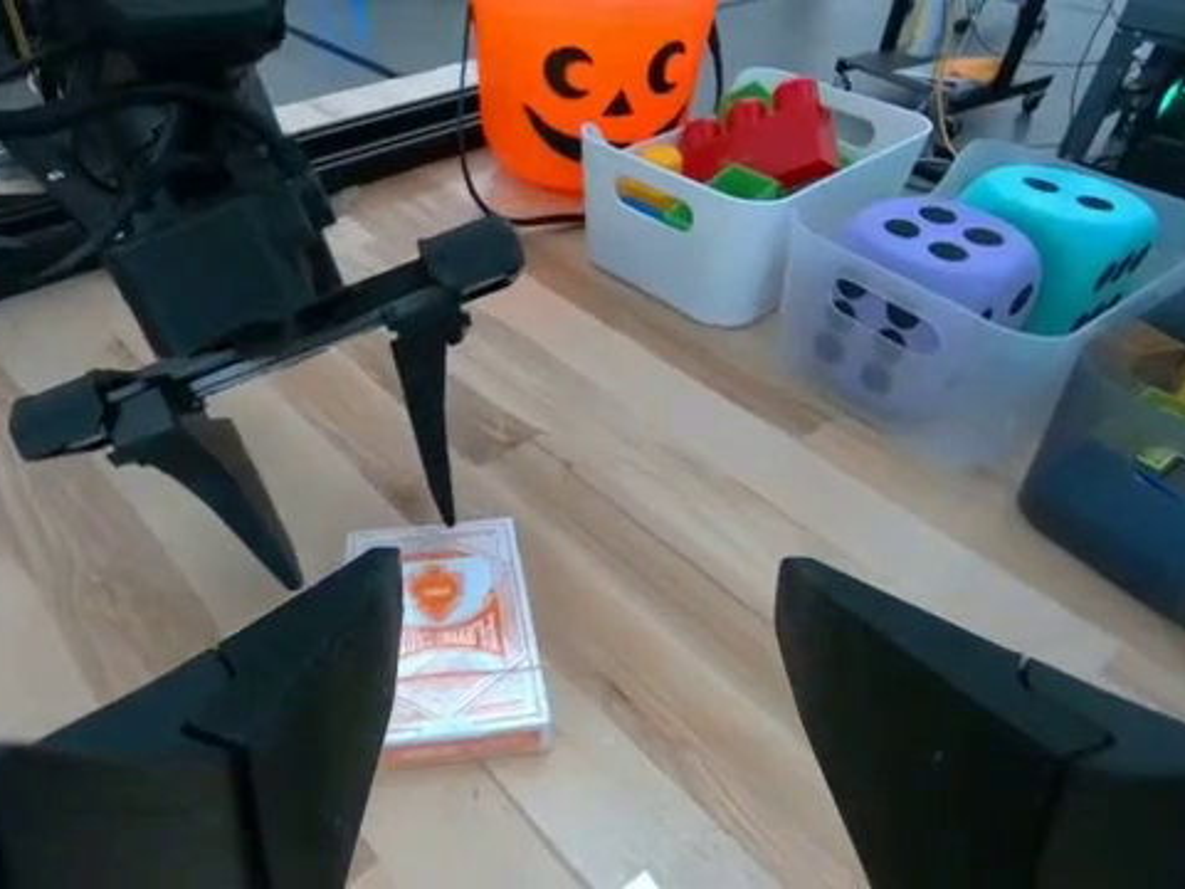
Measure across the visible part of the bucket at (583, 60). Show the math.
Real size ~ 14.8 cm
Opposite edges: (480, 96), (694, 96)
Size in the image = 694 - 480 = 214 px
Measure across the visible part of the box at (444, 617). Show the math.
Real size ~ 8.8 cm
Opposite edges: (429, 529), (470, 758)
Size in the image = sqrt((470 - 429)**2 + (758 - 529)**2) = 233 px
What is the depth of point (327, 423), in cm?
39.3
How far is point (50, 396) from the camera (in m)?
0.260
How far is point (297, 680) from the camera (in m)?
0.069
